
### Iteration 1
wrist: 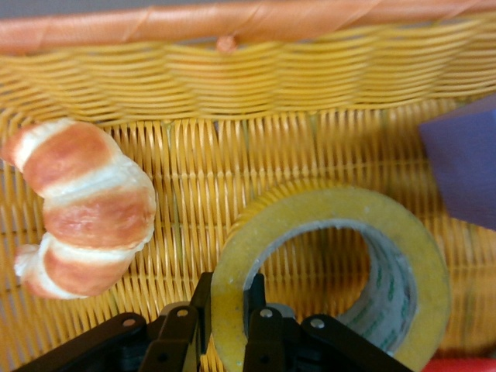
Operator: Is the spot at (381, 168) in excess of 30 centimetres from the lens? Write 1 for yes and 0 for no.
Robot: 0
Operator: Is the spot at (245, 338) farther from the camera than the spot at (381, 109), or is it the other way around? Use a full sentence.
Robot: Checking the spot at (245, 338) against the spot at (381, 109), the farther from the camera turns out to be the spot at (381, 109).
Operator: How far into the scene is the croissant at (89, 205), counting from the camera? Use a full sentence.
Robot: As far as I can tell, the croissant at (89, 205) is 14.2 centimetres from the camera.

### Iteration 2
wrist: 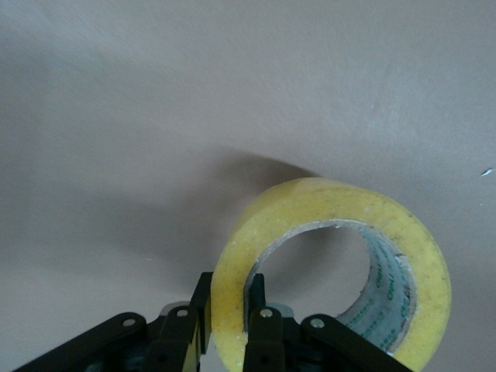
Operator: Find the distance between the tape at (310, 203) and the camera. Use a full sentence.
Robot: The distance between the lens and the tape at (310, 203) is 13.3 centimetres.
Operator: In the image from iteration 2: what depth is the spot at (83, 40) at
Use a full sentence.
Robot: Along the camera's viewing axis, the spot at (83, 40) is 16.7 centimetres out.
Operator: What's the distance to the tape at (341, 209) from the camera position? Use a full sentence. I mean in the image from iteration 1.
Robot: The picture puts the tape at (341, 209) at a depth of 13.1 centimetres.
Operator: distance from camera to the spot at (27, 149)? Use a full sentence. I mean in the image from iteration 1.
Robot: The spot at (27, 149) has a depth from the camera of 14.8 centimetres.
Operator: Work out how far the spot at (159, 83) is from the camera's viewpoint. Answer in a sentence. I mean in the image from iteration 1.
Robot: The camera's distance to the spot at (159, 83) comes out to 15.0 centimetres.
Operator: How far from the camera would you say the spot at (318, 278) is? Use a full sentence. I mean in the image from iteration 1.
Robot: The spot at (318, 278) appears at a camera distance of 19.5 centimetres.
